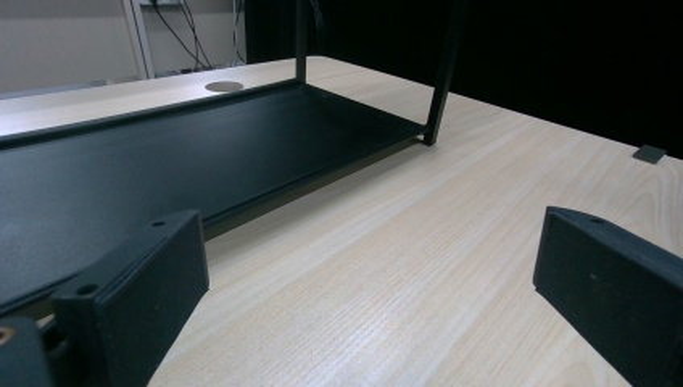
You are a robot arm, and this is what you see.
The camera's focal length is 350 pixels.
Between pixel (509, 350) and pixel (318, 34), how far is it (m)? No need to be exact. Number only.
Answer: 1.36
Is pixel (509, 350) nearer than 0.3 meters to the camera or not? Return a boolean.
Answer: True
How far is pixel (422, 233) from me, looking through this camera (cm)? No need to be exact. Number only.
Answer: 23
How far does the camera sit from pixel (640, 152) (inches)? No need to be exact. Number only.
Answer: 15
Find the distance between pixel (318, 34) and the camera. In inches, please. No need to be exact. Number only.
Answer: 52
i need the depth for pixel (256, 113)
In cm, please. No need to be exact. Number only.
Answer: 37
